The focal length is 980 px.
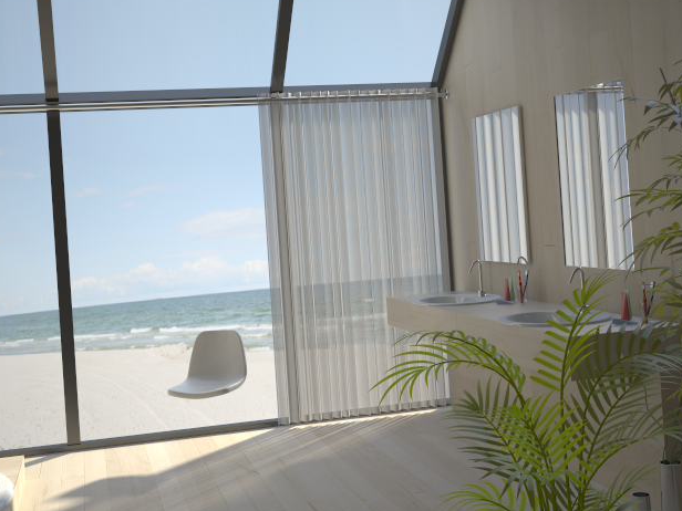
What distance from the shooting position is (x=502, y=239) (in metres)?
5.67

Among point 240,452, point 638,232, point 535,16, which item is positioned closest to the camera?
point 638,232

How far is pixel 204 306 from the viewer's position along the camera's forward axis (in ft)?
53.5

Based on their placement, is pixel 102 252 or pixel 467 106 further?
pixel 102 252

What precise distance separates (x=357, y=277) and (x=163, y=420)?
10.8 m

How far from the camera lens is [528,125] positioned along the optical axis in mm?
5267

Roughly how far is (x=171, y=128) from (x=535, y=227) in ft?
38.3

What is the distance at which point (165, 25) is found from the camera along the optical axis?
52.7ft

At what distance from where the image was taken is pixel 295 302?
6.19 m

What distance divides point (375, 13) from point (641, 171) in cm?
1260

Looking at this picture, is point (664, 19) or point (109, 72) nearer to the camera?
point (664, 19)

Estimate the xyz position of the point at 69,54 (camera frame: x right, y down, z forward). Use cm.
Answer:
(-440, -325, 1573)

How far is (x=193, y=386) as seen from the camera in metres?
5.66

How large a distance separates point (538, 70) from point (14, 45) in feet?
40.4

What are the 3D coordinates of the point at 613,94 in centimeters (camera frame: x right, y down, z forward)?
(124, -73, 442)

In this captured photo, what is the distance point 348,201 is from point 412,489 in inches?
85.2

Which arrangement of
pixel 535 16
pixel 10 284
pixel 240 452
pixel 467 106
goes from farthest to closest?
pixel 10 284 > pixel 467 106 > pixel 240 452 > pixel 535 16

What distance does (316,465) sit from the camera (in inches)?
206

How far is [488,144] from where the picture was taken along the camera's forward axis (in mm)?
5742

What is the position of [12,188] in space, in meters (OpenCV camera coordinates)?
(-5.20, -1.06, 15.51)

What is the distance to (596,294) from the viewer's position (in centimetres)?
472

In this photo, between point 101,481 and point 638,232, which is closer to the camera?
point 638,232

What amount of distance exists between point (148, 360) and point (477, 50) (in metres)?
11.5
